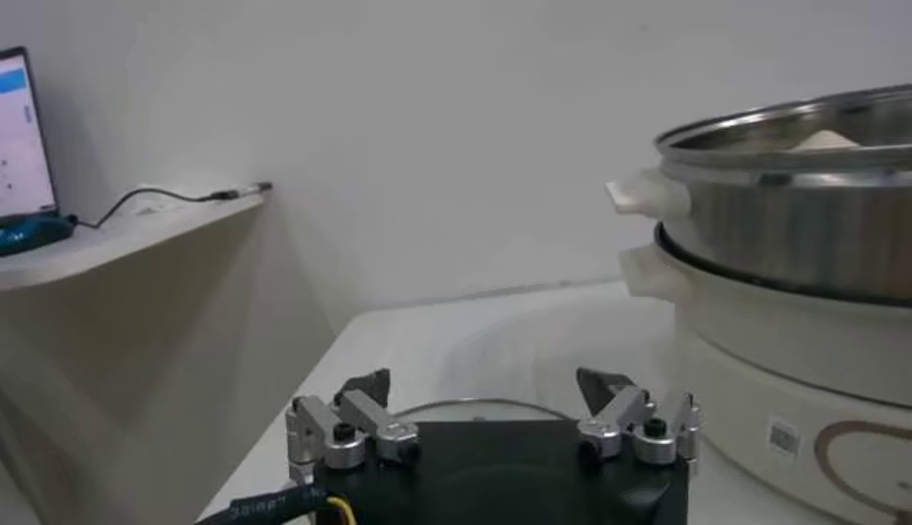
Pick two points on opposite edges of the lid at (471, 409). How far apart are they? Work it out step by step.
Real size ≈ 13.9 cm
Endpoints: (405, 410), (547, 408)
Size in the image = sqrt((547 - 405)^2 + (410 - 408)^2) = 142 px
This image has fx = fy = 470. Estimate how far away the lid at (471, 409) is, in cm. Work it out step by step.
Distance = focal length * real size / size in the image = 470 * 13.9 / 142 = 46.0 cm
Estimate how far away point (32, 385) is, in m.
0.919
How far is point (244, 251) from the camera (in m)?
0.758
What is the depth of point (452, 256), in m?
0.707
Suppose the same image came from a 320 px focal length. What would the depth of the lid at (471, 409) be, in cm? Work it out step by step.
Distance = focal length * real size / size in the image = 320 * 13.9 / 142 = 31.3 cm
